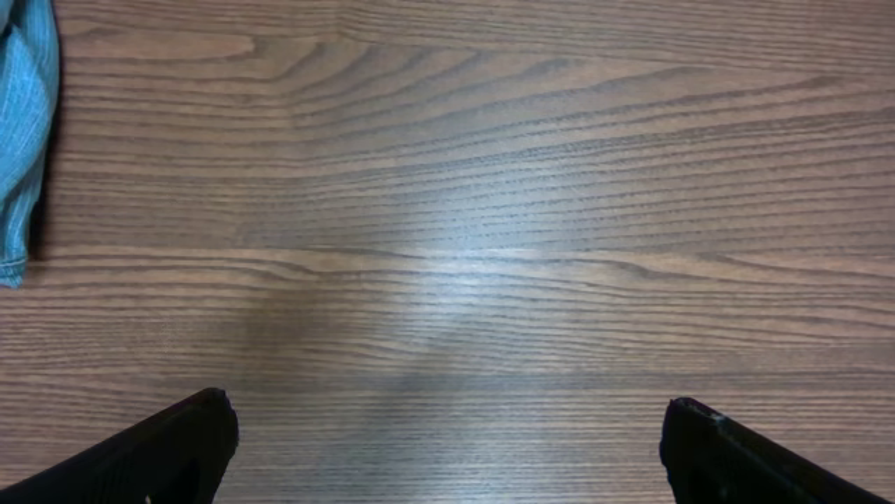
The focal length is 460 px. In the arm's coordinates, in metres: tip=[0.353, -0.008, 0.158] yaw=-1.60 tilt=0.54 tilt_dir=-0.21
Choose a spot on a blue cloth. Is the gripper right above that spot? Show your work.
Blue cloth: pixel (30, 42)
Where the gripper would land: (415, 332)
Gap right in the picture ≈ -0.199 m
Gap up in the picture ≈ 0.147 m
Picture right, in the arm's axes = (cos(yaw), sin(yaw)) = (cos(-1.60), sin(-1.60)) = (-0.029, -1.000)
Picture up, in the arm's axes = (-sin(yaw), cos(yaw)) = (1.000, -0.029)
Move = gap right × picture right + gap up × picture up = -0.199 × (-0.029, -1.000) + 0.147 × (1.000, -0.029) = (0.153, 0.195) m
Goal = tip + move = (0.353, -0.008) + (0.153, 0.195) = (0.506, 0.187) m
Length of the move = √(0.153² + 0.195²) = 0.248 m
Lined up (within 0.02 m)? 0.248 ≥ 0.02, so no
